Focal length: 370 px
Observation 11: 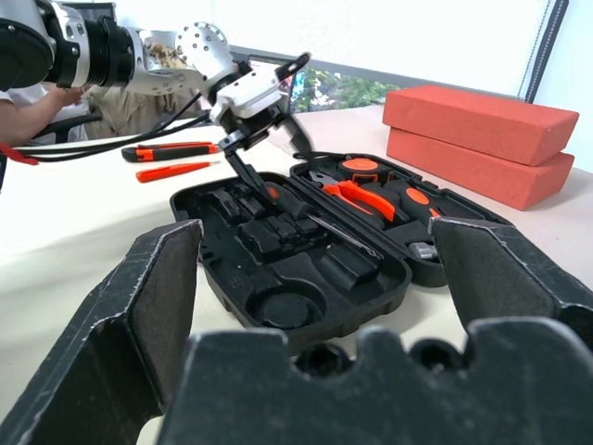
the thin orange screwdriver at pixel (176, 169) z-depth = 512 millimeters.
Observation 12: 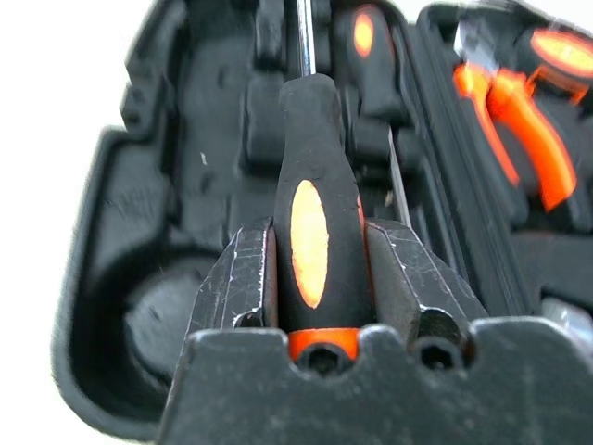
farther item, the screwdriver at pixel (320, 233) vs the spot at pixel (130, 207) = The spot at pixel (130, 207).
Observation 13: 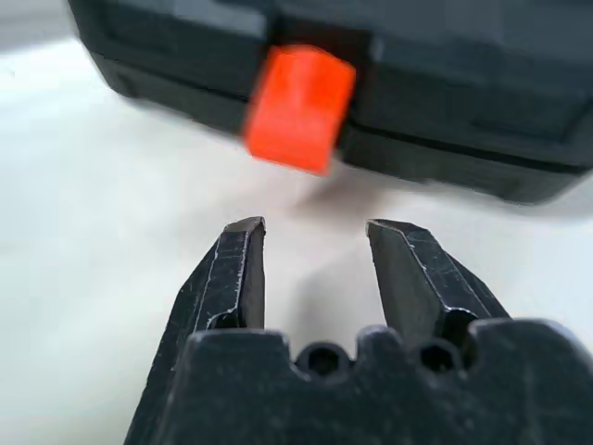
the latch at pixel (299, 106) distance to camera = 117 millimeters.
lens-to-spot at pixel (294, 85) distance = 117 millimeters.
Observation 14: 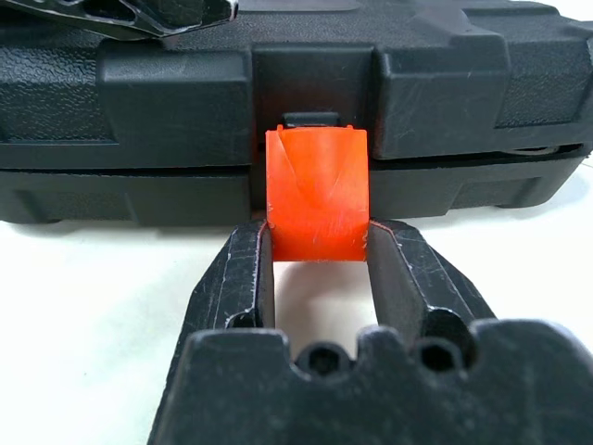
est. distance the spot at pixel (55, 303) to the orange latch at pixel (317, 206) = 90 millimeters.
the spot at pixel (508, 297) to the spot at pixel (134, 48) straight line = 138 millimeters.
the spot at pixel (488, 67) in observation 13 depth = 119 millimeters.
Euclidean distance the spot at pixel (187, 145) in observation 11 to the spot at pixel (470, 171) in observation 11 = 413 millimeters.
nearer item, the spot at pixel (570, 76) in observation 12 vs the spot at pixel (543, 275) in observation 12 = The spot at pixel (543, 275) in observation 12.
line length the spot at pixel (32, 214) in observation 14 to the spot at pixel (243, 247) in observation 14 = 94 millimeters.
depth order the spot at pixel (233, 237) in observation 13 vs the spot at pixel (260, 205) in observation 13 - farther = The spot at pixel (260, 205) in observation 13.
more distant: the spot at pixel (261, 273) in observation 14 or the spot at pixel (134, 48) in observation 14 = The spot at pixel (134, 48) in observation 14.
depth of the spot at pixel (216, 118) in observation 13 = 165 millimeters.
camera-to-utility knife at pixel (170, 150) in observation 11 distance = 546 millimeters.
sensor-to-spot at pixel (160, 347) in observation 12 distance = 115 millimeters.
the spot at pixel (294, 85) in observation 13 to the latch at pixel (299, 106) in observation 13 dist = 7 millimeters.
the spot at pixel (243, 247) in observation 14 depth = 80 millimeters.
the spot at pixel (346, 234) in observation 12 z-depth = 88 millimeters.
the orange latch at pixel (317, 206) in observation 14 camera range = 99 millimeters.
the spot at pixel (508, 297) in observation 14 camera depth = 123 millimeters.
